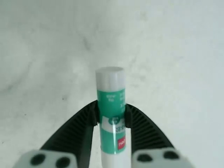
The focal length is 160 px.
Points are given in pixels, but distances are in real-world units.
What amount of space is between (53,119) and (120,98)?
9.5 cm

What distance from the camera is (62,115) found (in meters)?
0.18

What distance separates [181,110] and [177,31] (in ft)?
0.33

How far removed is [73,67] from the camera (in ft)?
0.54

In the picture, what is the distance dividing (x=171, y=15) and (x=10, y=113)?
199mm

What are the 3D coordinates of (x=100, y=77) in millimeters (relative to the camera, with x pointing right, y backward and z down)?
(-11, -117, -5)

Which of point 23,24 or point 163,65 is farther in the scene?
point 163,65

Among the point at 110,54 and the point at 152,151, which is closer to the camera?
the point at 152,151

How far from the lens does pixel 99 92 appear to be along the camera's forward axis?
0.12m

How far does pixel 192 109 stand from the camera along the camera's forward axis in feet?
0.70

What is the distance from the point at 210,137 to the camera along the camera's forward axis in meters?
0.23

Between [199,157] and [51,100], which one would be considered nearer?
[51,100]

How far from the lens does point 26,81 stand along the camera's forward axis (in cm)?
16.0

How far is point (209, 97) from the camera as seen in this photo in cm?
21.2

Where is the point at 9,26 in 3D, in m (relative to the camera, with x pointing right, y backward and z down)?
(-0.098, -0.144, -0.052)

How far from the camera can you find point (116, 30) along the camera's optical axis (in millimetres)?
164

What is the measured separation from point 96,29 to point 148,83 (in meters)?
0.09
